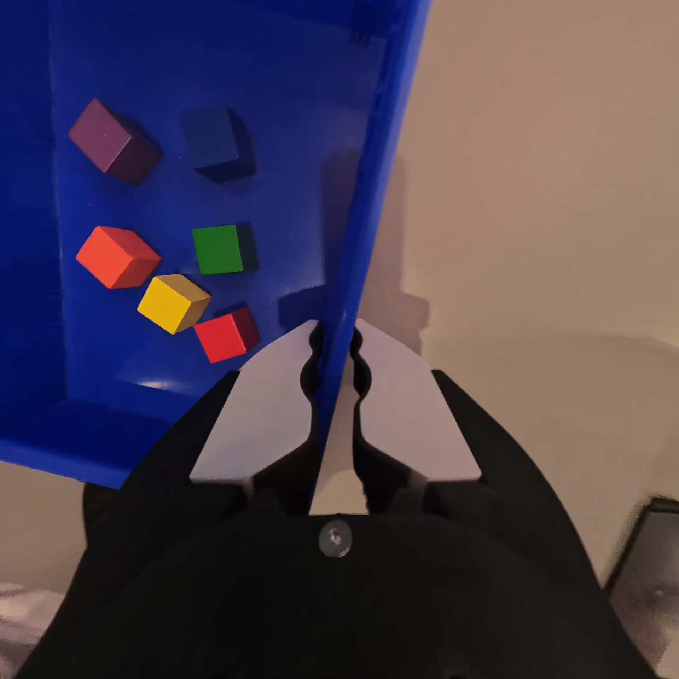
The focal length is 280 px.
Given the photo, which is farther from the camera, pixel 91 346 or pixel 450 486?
pixel 91 346

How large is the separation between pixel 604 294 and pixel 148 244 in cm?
28.9

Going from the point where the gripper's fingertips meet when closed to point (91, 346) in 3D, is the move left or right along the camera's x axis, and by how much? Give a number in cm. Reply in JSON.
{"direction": "left", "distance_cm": 17.9}

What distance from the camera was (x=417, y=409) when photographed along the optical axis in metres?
0.081

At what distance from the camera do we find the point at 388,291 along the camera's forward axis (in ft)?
0.601

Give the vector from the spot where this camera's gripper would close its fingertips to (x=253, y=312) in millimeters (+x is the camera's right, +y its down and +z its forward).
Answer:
(-57, -12, 47)

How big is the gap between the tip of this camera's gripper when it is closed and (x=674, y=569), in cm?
38.5

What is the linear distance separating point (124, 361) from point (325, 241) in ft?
0.560

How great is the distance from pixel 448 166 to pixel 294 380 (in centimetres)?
15.3

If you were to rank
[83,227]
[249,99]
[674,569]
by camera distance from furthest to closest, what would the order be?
[674,569] → [83,227] → [249,99]

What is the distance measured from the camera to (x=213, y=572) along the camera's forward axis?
4.6 centimetres

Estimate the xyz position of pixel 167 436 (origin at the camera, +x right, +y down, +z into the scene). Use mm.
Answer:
(-44, 25, 73)

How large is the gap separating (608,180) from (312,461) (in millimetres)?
216

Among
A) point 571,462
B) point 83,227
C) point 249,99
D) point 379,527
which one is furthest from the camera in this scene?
point 571,462

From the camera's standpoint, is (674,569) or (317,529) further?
(674,569)

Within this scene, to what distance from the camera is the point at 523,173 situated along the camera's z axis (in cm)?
16.2

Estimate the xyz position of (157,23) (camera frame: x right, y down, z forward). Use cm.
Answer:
(-9.8, -17.0, 15.3)

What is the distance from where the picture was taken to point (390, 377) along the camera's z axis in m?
0.093

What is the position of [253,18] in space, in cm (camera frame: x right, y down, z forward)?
(-4.5, -16.9, 15.0)

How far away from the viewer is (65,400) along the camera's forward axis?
0.218m

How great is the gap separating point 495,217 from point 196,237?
0.566 feet

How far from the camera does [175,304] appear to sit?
0.167 meters

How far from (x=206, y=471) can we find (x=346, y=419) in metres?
0.154

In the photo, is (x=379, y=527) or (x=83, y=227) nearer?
(x=379, y=527)

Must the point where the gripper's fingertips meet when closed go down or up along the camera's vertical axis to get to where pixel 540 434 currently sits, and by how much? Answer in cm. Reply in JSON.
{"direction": "down", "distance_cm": 7.4}

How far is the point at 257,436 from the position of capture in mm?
74

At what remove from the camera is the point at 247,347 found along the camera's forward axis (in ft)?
0.571
